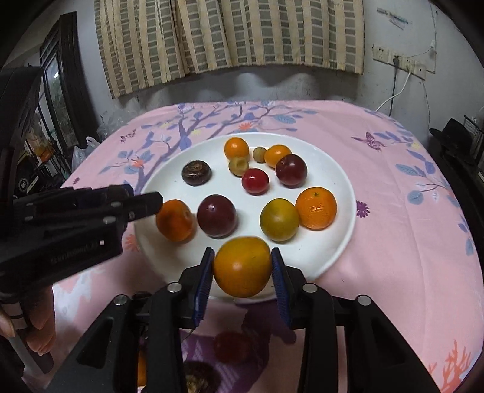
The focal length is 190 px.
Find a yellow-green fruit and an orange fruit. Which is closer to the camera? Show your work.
Yellow-green fruit: pixel (279, 219), depth ~ 16.5 cm
Orange fruit: pixel (242, 266), depth ~ 9.6 cm
Compare the depths: 9.6 < 16.5
Closer: orange fruit
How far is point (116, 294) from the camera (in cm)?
15.7
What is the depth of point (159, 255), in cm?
16.8
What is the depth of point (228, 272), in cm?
9.8
